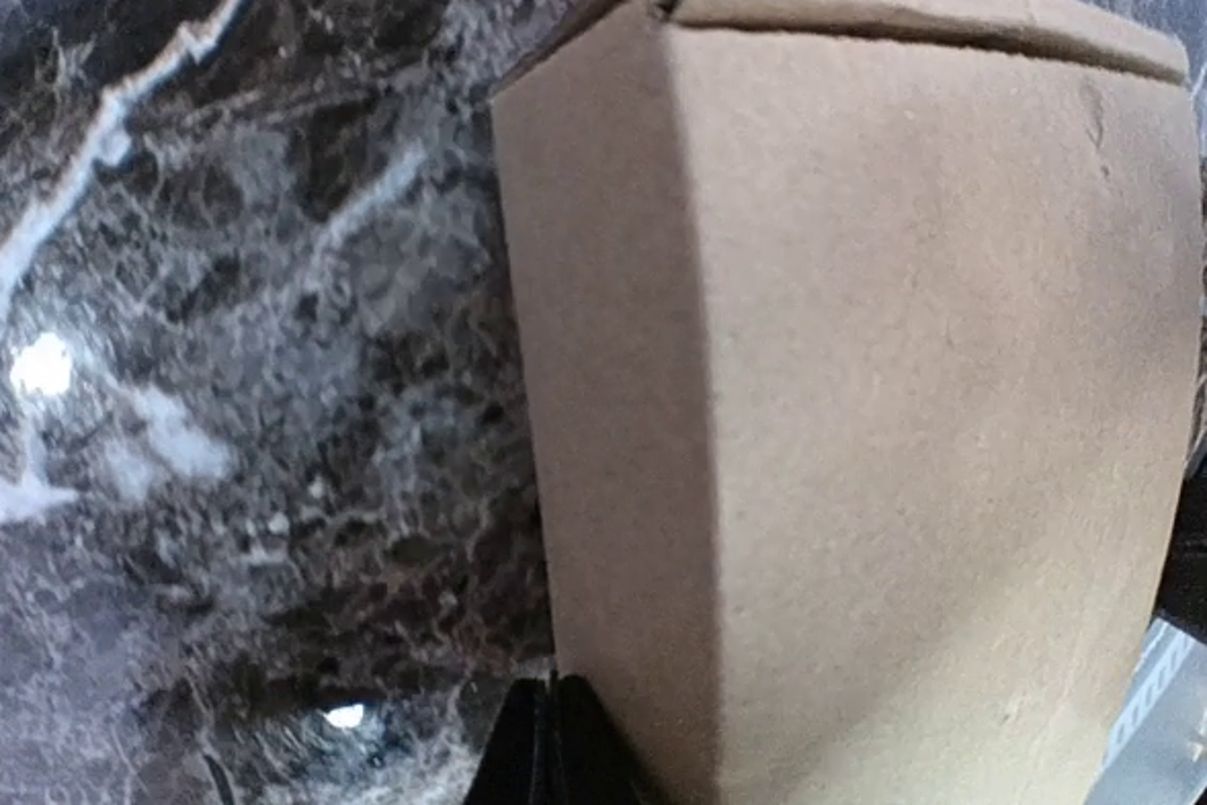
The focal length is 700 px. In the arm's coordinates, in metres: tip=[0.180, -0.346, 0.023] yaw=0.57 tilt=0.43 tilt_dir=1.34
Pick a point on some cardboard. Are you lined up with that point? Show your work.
Cardboard: pixel (853, 232)
Where the gripper would land: (528, 666)
Gap right in the picture ≈ 0.014 m
Gap up in the picture ≈ 0.067 m
Picture right, in the arm's axes = (cos(yaw), sin(yaw)) = (cos(0.57), sin(0.57)) = (0.842, 0.540)
Picture up, in the arm's axes = (-sin(yaw), cos(yaw)) = (-0.540, 0.842)
Move = gap right * picture right + gap up * picture up = 0.014 * (0.842, 0.540) + 0.067 * (-0.540, 0.842) = (-0.024, 0.064) m
Goal = tip + move = (0.180, -0.346) + (-0.024, 0.064) = (0.156, -0.282) m
Length of the move = sqrt((-0.024)^2 + 0.064^2) = 0.068 m
Lined up (within 0.02 m)? 0.068 >= 0.02, so no
